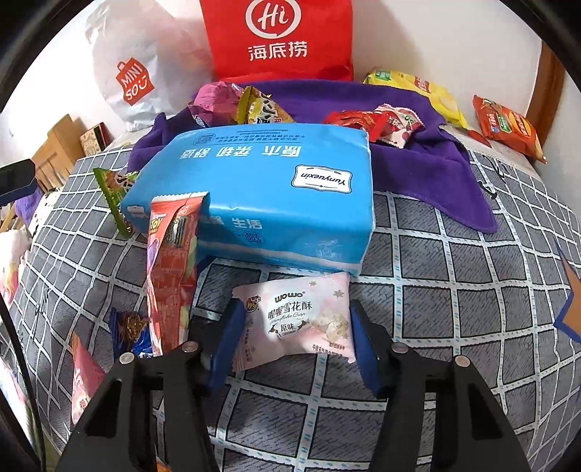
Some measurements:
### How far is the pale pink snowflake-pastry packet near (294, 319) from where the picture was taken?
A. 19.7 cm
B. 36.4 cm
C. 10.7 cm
C. 10.7 cm

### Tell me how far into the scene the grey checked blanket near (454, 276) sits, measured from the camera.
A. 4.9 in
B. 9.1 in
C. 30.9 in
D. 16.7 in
A. 4.9 in

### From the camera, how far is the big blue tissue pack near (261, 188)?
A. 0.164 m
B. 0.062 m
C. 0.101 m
C. 0.101 m

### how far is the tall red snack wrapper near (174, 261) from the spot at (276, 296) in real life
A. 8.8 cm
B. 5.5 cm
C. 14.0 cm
B. 5.5 cm

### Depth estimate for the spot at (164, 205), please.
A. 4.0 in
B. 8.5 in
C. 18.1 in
A. 4.0 in

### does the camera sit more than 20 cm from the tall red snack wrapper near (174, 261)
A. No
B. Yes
A. No

